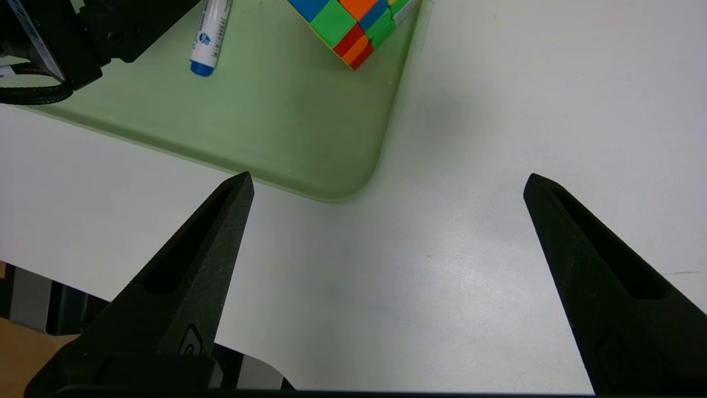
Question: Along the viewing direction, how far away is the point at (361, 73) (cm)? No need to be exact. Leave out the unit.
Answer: 24

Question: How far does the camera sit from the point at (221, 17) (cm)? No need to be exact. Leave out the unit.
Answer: 24

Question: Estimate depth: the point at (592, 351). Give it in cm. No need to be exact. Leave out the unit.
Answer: 8

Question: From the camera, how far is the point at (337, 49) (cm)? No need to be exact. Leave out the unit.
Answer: 19

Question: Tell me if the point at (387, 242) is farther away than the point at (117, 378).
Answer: Yep.

